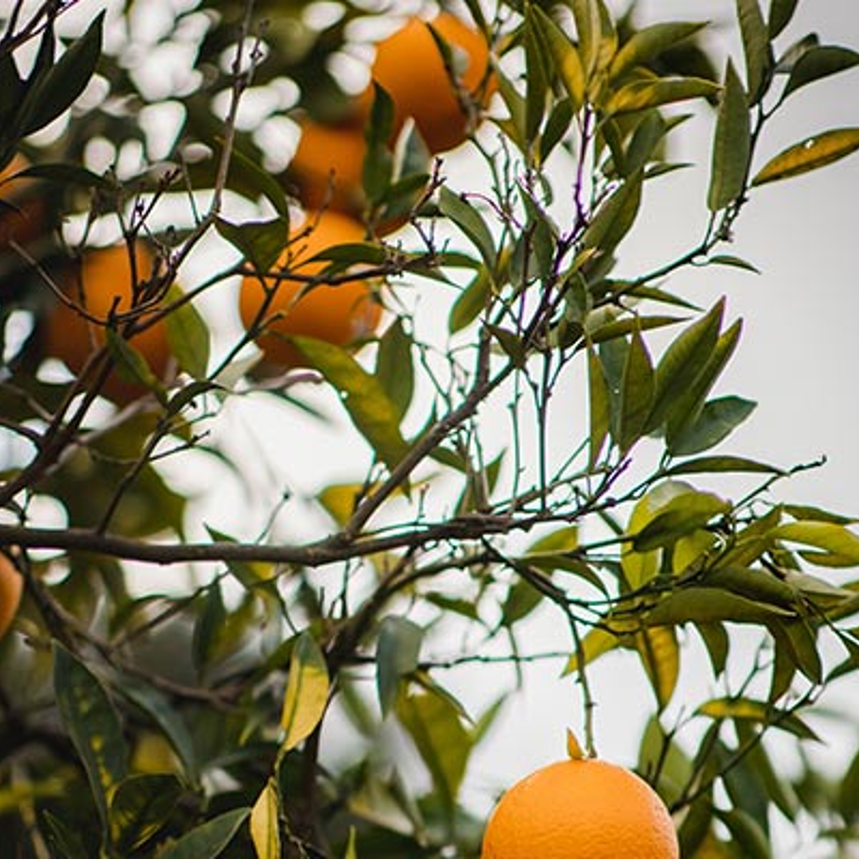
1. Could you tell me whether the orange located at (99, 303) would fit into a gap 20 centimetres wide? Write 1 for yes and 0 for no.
1
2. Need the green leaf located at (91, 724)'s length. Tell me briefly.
7.4 centimetres or so.
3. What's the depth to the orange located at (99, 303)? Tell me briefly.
Approximately 117.1 centimetres.
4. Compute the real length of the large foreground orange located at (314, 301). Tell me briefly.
About 7.6 centimetres, I think.
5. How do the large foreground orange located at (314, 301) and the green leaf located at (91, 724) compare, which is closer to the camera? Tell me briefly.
Closer: the green leaf
